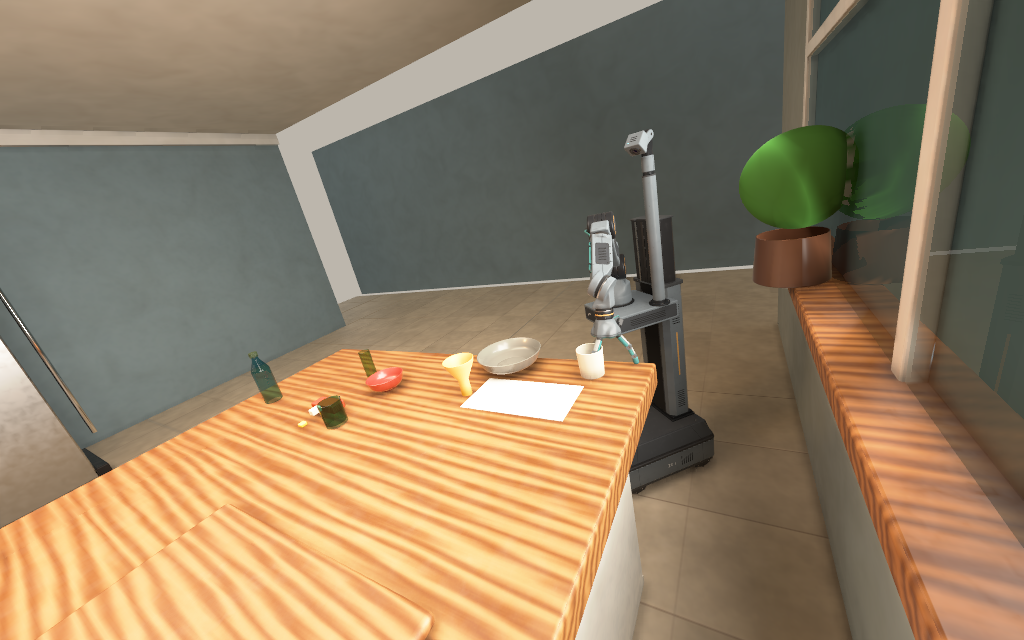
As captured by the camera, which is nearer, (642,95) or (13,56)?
(13,56)

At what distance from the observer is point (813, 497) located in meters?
1.632

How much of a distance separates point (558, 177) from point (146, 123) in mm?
4877

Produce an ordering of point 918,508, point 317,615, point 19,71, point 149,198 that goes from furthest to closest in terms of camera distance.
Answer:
point 149,198 → point 19,71 → point 317,615 → point 918,508

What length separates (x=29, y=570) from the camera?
2.899ft

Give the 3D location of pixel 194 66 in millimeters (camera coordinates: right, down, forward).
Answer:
(-2586, -2064, 3017)

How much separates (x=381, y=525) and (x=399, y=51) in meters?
4.194

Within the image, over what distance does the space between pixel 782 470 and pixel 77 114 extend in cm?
611.5

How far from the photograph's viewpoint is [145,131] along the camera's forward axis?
4159 mm

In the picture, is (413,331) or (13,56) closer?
(13,56)

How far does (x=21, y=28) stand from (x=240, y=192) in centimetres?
293.0

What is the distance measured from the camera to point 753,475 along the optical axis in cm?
180.3

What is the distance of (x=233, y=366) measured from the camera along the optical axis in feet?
16.083

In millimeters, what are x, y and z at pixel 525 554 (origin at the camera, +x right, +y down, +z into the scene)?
(24, 414, 655)

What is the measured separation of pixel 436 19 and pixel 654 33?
2.785 m

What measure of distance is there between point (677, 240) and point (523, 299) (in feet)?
7.549

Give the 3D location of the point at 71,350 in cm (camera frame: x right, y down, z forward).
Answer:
(-441.4, 30.6, 371.2)

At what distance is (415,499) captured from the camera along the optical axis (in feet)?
2.746

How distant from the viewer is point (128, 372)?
13.310 ft

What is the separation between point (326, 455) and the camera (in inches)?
42.45

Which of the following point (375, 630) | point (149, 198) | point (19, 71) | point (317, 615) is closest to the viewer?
point (375, 630)

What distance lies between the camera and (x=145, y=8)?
2.234 meters

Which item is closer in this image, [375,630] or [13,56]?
[375,630]
